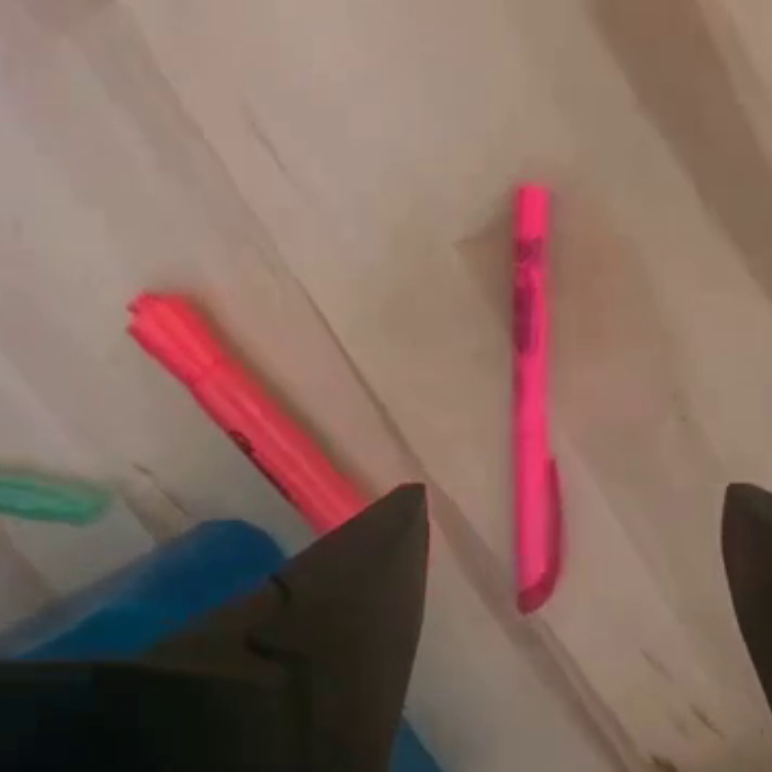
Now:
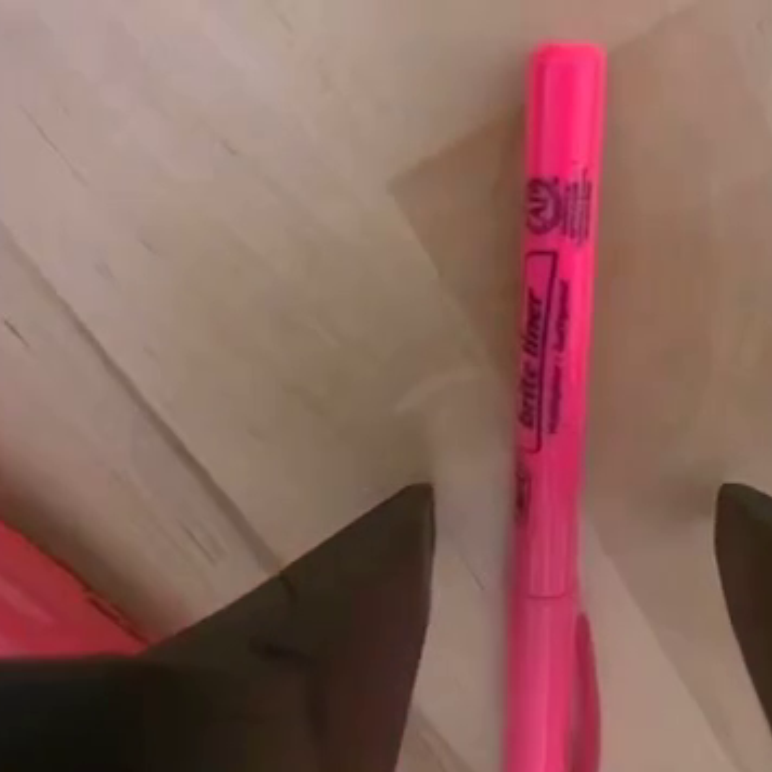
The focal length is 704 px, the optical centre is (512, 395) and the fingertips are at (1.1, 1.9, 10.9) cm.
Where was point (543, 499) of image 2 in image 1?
[529, 385]
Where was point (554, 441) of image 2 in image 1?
[532, 359]
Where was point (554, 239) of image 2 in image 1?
[526, 265]
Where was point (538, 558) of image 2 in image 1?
[527, 415]
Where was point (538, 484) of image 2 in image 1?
[526, 378]
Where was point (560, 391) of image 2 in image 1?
[533, 335]
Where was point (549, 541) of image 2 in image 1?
[533, 405]
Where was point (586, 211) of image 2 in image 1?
[540, 252]
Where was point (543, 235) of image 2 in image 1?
[522, 263]
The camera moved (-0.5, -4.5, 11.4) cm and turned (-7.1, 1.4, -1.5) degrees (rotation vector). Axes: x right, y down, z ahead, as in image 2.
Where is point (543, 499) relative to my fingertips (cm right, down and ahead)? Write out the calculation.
Match in image 1: (529, 385)
Lens distortion: small
With the camera's turn undone = (529, 385) rotated by (7.1, -1.4, 1.5) degrees = (513, 297)
Parallax in y = 297 - 499 = -202 px
Pixels from centre = 297 - 395 = -98 px
Depth = (focal length · move down - pixels from centre · move ahead) / parallax = (704 · (-4.5) - (-98) · 11.4) / (-202) = (-3168 - (-1117.2)) / (-202) = -2050.8 / (-202) = 10.2 cm
Right of the camera = (x - centre x) · depth / focal length = (543 - 512) · 10.2 / 704 = 0.4 cm
Down from the camera = (y - centre y) · depth / focal length = (499 - 395) · 10.2 / 704 = 1.5 cm
Offset = (right, down, depth) - fingertips = (0.4, 1.5, 10.2) - (1.1, 1.9, 10.9) = (-0.7, -0.4, -0.7) cm
Would closing now pinch that exact spot? yes
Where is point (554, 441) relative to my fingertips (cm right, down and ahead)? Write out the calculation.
Match in image 1: (532, 359)
Lens distortion: small
With the camera's turn undone = (532, 359) rotated by (7.1, -1.4, 1.5) degrees = (517, 271)
Parallax in y = 271 - 441 = -170 px
Pixels from centre = 271 - 395 = -124 px
Depth = (focal length · move down - pixels from centre · move ahead) / parallax = (704 · (-4.5) - (-124) · 11.4) / (-170) = (-3168 - (-1413.6)) / (-170) = -1754.4 / (-170) = 10.3 cm
Right of the camera = (x - centre x) · depth / focal length = (554 - 512) · 10.3 / 704 = 0.6 cm
Down from the camera = (y - centre y) · depth / focal length = (441 - 395) · 10.3 / 704 = 0.7 cm
Offset = (right, down, depth) - fingertips = (0.6, 0.7, 10.3) - (1.1, 1.9, 10.9) = (-0.5, -1.2, -0.6) cm
Would closing now pinch that exact spot? maybe
